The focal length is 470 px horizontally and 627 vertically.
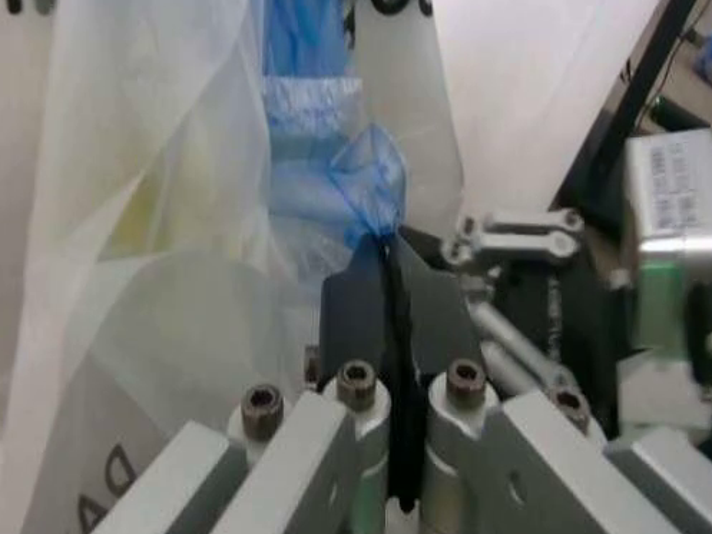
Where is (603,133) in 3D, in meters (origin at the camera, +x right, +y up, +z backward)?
(0.568, 0.229, -1.079)

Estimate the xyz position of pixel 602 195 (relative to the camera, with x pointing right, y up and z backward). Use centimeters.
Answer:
(55.1, 12.0, -105.5)

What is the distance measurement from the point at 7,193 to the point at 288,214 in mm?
151

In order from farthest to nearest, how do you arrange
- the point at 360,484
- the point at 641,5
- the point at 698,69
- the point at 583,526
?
the point at 698,69 > the point at 641,5 > the point at 360,484 > the point at 583,526

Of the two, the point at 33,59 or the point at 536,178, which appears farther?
the point at 536,178

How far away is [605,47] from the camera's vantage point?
511 millimetres

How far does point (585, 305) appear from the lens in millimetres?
189

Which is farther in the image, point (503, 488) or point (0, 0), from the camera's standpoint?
point (0, 0)

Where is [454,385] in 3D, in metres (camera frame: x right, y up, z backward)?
(0.018, -0.016, -0.086)

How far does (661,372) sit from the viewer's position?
0.173 m

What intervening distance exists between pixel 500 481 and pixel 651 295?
10.4 centimetres

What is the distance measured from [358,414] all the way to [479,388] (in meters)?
0.022

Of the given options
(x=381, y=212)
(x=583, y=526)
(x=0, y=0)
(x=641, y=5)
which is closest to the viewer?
(x=583, y=526)

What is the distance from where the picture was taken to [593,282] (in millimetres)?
189

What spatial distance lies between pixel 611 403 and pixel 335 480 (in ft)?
0.475

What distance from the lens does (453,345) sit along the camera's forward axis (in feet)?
0.324

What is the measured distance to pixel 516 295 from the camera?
0.676 ft

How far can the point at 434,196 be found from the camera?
35.1 centimetres

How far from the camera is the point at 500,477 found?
0.078 metres

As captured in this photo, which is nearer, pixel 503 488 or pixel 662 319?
pixel 503 488

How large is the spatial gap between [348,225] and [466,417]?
0.216 feet

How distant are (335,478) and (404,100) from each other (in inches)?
9.63

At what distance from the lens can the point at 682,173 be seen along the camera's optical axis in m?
0.151
